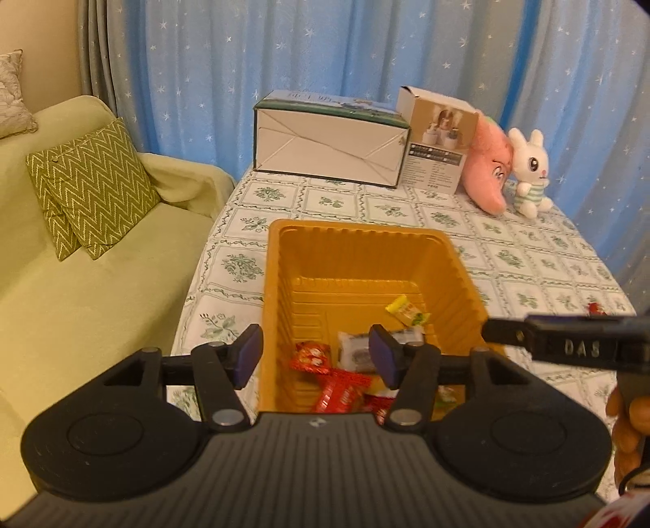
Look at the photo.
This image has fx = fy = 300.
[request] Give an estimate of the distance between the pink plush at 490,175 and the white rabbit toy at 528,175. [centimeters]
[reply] 9.0
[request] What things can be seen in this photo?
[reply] There's a pale green sofa with cushions, a table with a patterned cloth, an orange bin of wrapped items, two boxes, a pink plush, a white rabbit toy, blue curtains, a black gripper and part of a hand.
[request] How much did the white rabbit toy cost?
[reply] Can't tell from the photo.
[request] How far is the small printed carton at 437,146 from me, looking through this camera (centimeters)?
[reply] 48.7
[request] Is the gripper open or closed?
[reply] It's open.
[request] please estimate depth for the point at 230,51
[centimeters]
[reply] 71.5
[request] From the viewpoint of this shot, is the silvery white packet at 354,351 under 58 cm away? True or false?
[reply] true
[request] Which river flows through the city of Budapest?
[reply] The Danube flows through Budapest.
